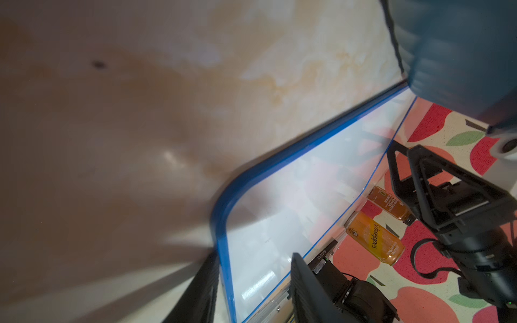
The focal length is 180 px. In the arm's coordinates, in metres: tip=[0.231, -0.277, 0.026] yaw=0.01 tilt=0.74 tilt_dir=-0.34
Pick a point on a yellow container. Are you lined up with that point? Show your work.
Yellow container: pixel (379, 241)
Spot straight below the gripper: (241, 241)
Gap right in the image ≈ 0.315 m
Gap up in the image ≈ -0.302 m
Image right, in the arm's axes = (cos(yaw), sin(yaw)) = (cos(0.01), sin(0.01)) = (1.000, 0.010)
Image up, in the arm's axes = (-sin(yaw), cos(yaw)) = (-0.010, 1.000)
Move = gap right × image right + gap up × image up = 0.315 × (1.000, 0.010) + (-0.302) × (-0.010, 1.000) = (0.318, -0.299) m
Target = tip + move = (0.231, -0.277) + (0.318, -0.299) = (0.549, -0.576) m
Length of the move = √(0.318² + (-0.299)²) = 0.436 m
Lined up (within 0.02 m)? 0.436 ≥ 0.02, so no
